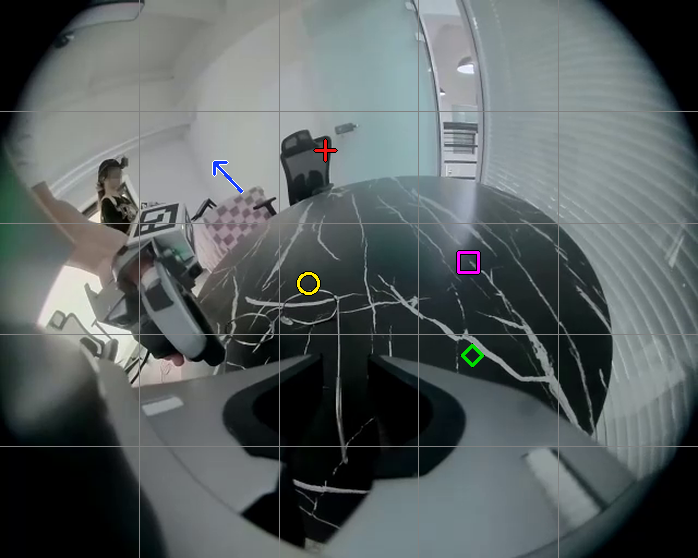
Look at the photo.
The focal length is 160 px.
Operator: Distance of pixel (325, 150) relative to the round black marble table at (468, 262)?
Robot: 148 cm
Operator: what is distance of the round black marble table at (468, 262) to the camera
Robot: 19 cm
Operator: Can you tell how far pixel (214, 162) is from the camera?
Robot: 164 cm
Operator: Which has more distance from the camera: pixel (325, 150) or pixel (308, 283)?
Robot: pixel (325, 150)
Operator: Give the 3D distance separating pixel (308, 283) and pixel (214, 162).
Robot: 278 cm
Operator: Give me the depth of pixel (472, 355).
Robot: 11 cm
